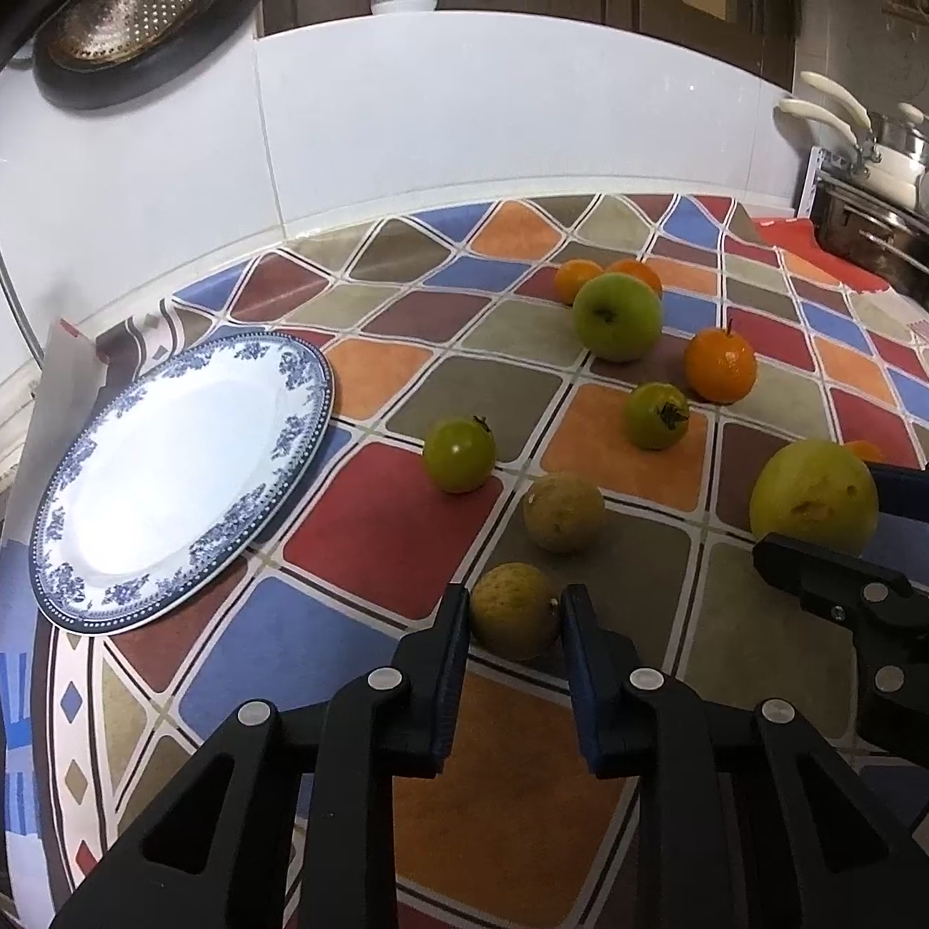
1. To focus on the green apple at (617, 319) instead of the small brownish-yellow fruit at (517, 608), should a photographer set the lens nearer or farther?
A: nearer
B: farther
B: farther
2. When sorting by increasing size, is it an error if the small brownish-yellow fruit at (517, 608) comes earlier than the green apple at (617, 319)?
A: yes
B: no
B: no
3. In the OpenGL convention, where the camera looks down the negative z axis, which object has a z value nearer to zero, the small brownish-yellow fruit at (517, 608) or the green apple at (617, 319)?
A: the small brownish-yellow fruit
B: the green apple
A: the small brownish-yellow fruit
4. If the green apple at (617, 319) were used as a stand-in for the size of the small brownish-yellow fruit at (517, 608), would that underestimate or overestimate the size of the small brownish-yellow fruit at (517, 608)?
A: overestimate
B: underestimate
A: overestimate
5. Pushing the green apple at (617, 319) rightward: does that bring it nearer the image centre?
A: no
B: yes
A: no
